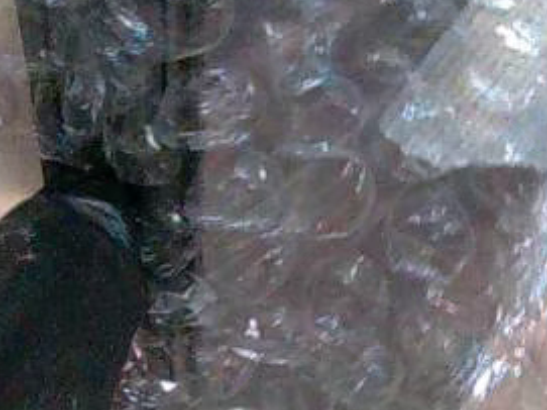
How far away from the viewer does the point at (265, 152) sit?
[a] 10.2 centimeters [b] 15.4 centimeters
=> [a] 10.2 centimeters
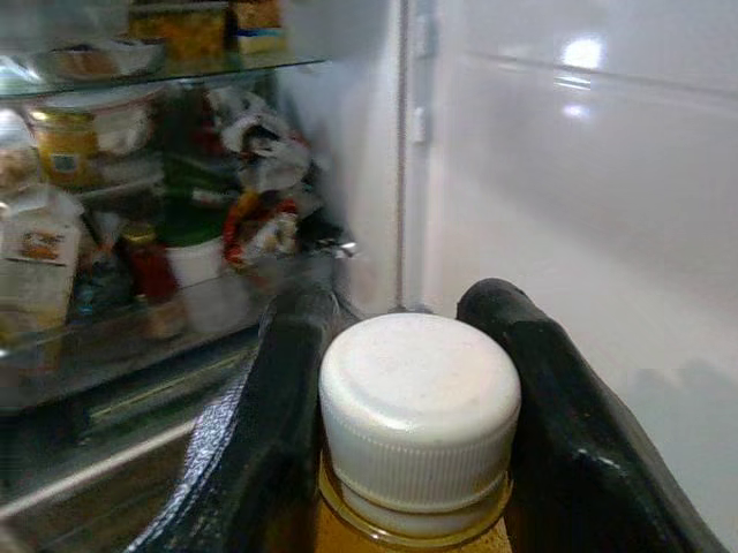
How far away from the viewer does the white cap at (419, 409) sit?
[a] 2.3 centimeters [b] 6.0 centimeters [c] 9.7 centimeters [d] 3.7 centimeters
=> [b] 6.0 centimeters
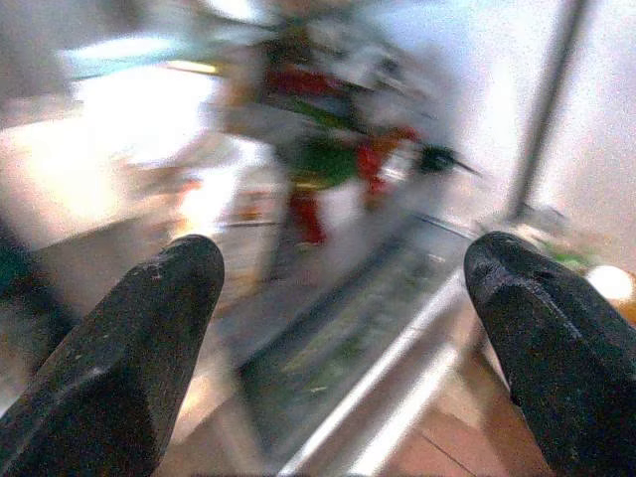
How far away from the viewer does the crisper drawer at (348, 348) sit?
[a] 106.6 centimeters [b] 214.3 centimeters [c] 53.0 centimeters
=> [c] 53.0 centimeters
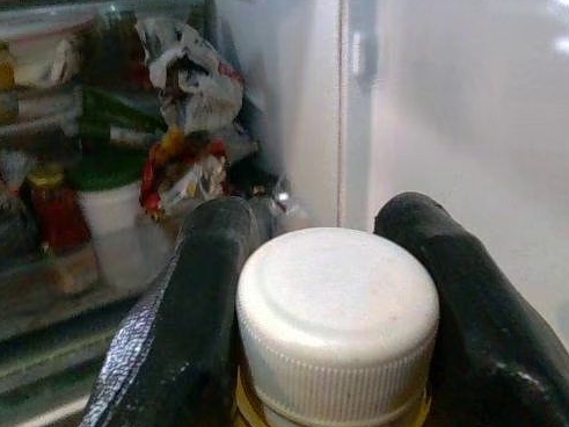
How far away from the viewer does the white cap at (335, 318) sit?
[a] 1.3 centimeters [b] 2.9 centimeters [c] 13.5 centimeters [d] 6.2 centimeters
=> [d] 6.2 centimeters
